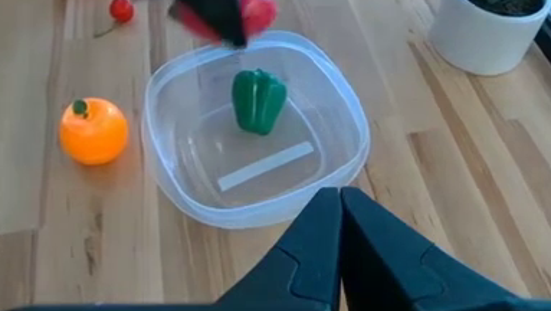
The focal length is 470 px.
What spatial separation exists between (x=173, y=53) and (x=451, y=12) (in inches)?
11.12

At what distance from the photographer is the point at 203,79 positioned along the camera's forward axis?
1.496 ft

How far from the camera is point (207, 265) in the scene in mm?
363

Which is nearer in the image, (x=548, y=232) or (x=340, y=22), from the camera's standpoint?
(x=548, y=232)

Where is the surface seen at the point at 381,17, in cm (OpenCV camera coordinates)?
(12.0, -15.4, 51.0)

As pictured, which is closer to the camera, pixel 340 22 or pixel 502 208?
pixel 502 208

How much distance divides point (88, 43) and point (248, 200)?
0.810 feet

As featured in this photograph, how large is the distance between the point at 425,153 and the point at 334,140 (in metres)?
0.083

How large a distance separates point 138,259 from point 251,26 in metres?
0.199

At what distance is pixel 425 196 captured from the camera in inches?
15.50

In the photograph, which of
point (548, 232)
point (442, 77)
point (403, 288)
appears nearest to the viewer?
point (403, 288)

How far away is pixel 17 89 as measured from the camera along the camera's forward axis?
450 mm

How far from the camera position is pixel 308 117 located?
0.437 metres

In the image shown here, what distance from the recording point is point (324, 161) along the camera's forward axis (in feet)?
1.350

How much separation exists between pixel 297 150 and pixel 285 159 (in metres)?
0.014

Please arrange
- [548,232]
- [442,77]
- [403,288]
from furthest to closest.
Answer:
1. [442,77]
2. [548,232]
3. [403,288]

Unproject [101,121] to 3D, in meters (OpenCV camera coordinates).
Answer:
(-0.140, -0.028, 0.380)

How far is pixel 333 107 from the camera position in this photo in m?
0.442

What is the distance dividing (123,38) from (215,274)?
0.898 feet

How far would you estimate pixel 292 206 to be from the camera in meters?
0.385

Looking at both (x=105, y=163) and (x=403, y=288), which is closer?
(x=403, y=288)

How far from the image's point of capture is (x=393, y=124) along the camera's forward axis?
1.419 ft

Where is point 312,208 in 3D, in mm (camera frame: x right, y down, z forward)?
(7, 10, 92)
